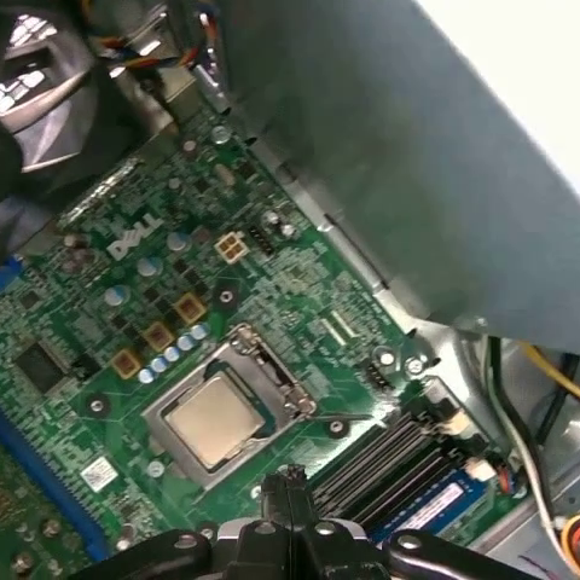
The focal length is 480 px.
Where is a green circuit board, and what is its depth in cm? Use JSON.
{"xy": [187, 247], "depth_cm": 21.0}
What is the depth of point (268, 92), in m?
0.162
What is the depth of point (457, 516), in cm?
18.8
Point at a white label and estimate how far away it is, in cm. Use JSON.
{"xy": [99, 474], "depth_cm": 21.3}
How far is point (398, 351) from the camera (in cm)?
21.2
